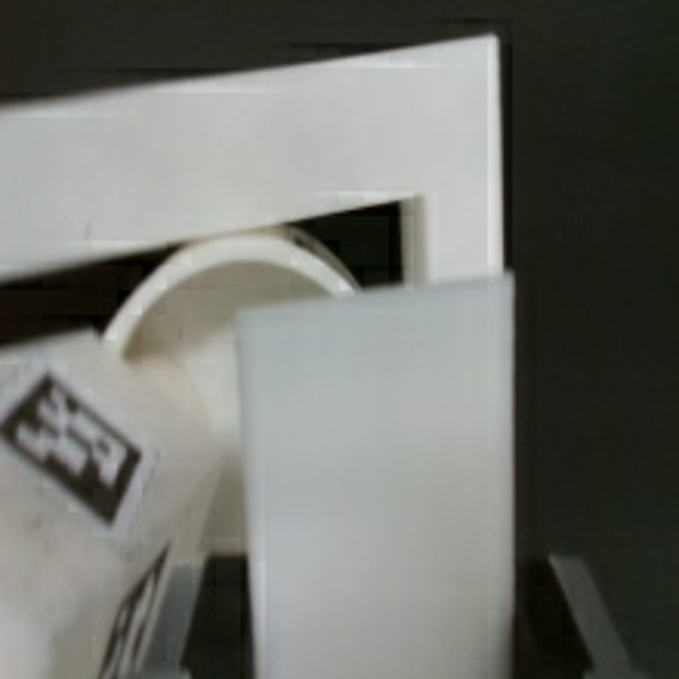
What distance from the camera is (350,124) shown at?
0.121m

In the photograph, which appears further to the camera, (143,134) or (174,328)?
(174,328)

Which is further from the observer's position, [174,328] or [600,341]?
[600,341]

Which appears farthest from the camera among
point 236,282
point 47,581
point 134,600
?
point 236,282

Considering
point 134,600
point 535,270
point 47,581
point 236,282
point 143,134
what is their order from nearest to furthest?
point 47,581 → point 134,600 → point 143,134 → point 236,282 → point 535,270

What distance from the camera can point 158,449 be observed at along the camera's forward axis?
11.0 cm

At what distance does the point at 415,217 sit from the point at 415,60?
2.4 centimetres

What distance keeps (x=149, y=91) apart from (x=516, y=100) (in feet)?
0.358

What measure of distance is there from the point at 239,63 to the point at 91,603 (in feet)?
0.323

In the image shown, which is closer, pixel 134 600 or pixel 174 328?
pixel 134 600

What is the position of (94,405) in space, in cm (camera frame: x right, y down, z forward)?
(-5.1, 0.8, 10.3)

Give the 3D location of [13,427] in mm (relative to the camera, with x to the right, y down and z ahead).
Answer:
(-56, 9, 85)

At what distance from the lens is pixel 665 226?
6.52 inches

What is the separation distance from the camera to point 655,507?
17.9cm

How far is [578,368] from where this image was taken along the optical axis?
0.551ft

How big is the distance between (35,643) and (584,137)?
6.46 inches

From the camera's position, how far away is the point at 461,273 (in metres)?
0.128

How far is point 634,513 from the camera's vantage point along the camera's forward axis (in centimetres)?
17.8

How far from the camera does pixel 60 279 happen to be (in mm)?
145

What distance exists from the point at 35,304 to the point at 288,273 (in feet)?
0.247

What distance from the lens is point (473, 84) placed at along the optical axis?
4.85 inches

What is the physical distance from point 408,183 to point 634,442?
0.110m

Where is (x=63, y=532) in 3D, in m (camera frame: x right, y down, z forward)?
(-0.043, 0.017, 0.078)
